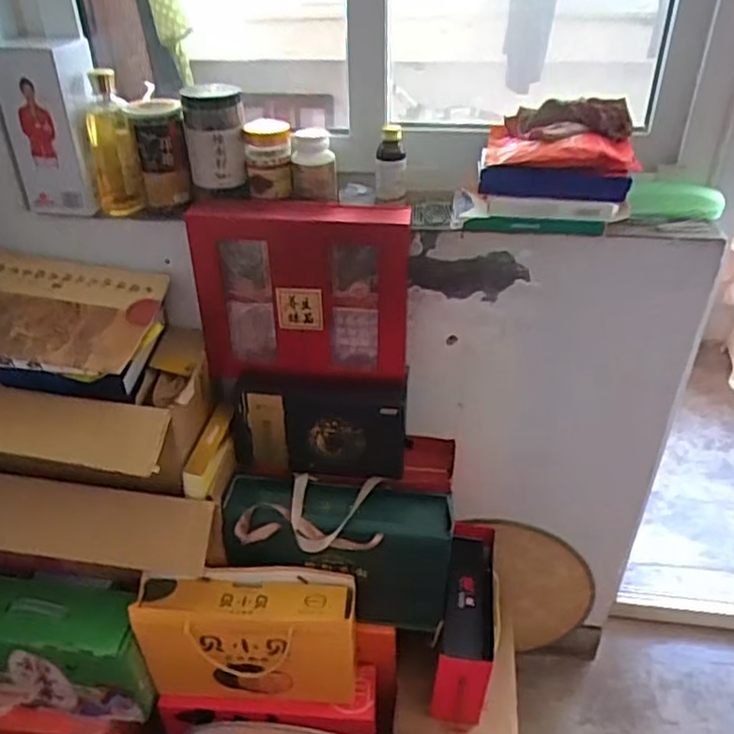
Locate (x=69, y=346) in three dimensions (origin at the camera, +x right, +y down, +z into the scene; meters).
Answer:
(-0.428, -0.029, 0.961)

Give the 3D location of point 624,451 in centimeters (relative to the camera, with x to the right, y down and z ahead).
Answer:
(47.2, 15.6, 122.3)

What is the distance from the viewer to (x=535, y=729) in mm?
1404

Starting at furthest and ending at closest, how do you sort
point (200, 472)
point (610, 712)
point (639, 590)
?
1. point (639, 590)
2. point (610, 712)
3. point (200, 472)

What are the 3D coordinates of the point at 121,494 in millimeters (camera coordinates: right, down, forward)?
(-387, 201, 1053)

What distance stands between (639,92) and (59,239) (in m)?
1.782

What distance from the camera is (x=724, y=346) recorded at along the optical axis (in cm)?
253.6

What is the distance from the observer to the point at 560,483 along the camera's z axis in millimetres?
1267

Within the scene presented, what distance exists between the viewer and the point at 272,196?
3.335ft

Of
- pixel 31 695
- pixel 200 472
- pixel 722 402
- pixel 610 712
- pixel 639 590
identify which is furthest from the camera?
pixel 722 402

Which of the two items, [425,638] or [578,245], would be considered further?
[425,638]

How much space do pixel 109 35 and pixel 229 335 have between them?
1.981 feet

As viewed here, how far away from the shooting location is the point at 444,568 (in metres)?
1.097

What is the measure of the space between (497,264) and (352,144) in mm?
303

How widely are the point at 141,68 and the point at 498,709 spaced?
1339 millimetres

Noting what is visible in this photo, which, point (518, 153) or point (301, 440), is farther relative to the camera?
point (301, 440)

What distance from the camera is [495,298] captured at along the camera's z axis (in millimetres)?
1038

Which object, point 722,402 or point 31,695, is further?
point 722,402

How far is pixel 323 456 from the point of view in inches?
44.21

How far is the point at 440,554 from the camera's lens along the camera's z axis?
3.451 ft

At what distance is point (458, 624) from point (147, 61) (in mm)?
1185

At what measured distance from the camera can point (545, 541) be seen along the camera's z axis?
4.404 feet

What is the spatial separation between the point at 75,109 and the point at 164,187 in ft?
0.522
